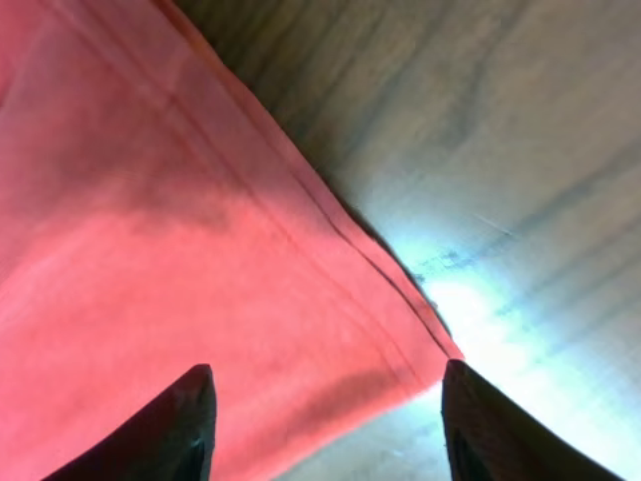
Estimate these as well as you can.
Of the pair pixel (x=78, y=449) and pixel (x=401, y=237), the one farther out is pixel (x=78, y=449).
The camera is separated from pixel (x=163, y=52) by 0.114 metres.
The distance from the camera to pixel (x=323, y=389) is 0.157 metres.
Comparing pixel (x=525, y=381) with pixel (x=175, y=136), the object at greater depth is pixel (x=525, y=381).
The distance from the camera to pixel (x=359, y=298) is 0.144 metres.
